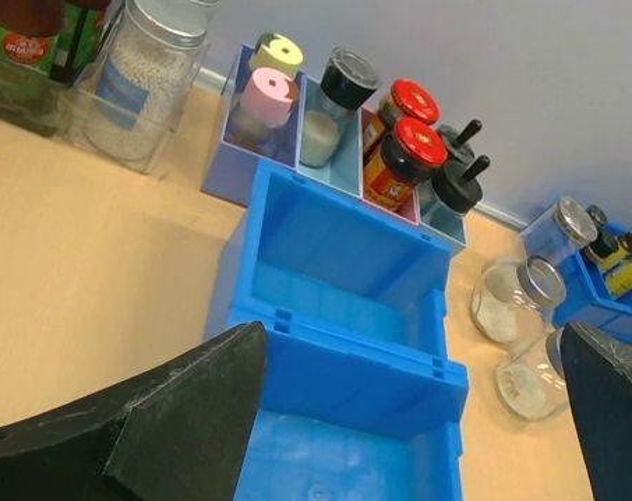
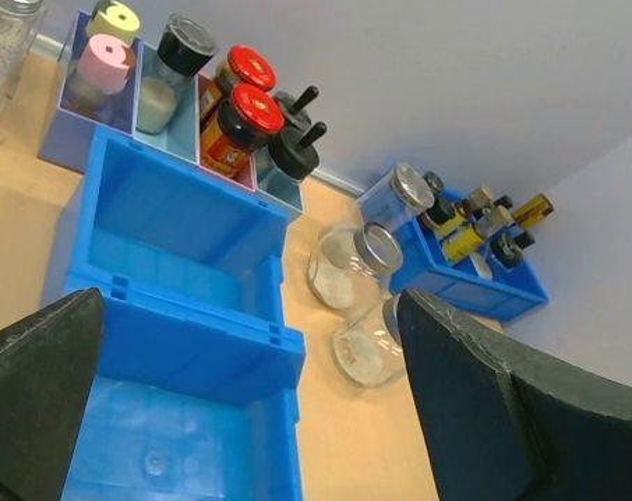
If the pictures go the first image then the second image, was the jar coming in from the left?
no
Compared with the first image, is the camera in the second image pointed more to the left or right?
right
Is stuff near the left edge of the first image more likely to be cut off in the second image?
yes
